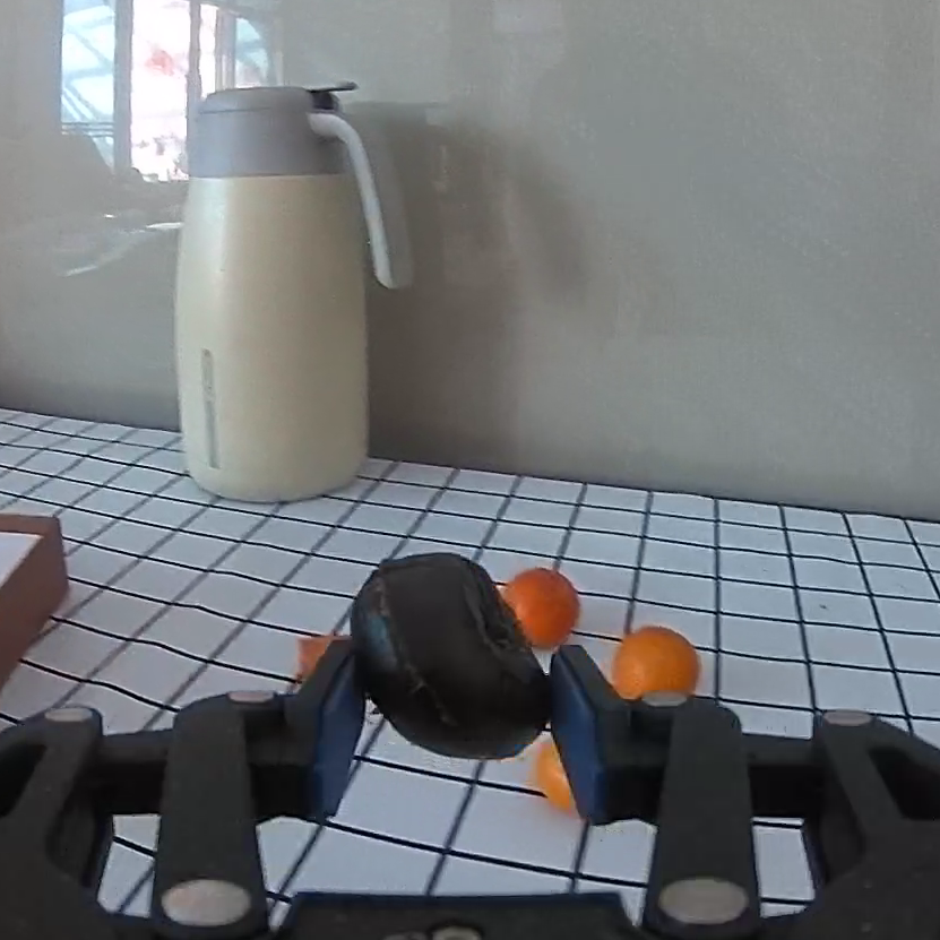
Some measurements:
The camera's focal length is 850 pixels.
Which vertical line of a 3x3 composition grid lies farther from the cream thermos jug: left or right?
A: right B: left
A: right
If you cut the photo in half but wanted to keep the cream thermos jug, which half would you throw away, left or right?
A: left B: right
B: right
